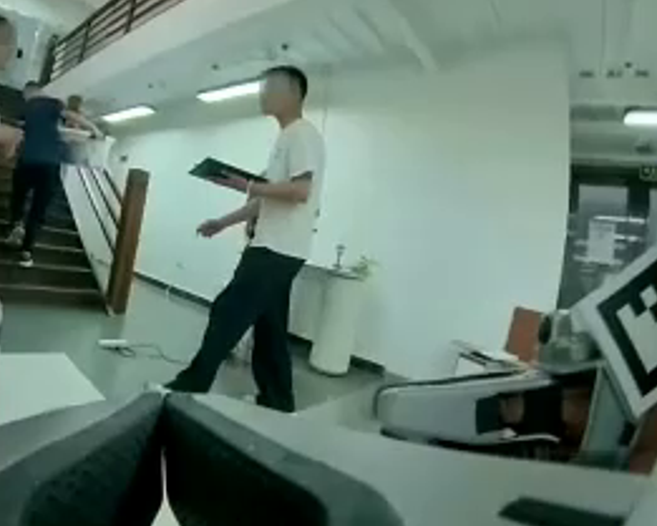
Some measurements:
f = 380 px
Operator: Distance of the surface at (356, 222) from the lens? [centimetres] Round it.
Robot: 327 centimetres
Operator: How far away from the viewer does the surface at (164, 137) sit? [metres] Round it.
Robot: 4.52 metres
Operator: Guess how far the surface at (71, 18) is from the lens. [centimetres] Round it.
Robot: 514 centimetres
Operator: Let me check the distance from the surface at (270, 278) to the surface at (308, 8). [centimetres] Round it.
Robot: 172 centimetres
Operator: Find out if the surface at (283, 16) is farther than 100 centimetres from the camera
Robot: yep
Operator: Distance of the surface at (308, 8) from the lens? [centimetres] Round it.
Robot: 215 centimetres
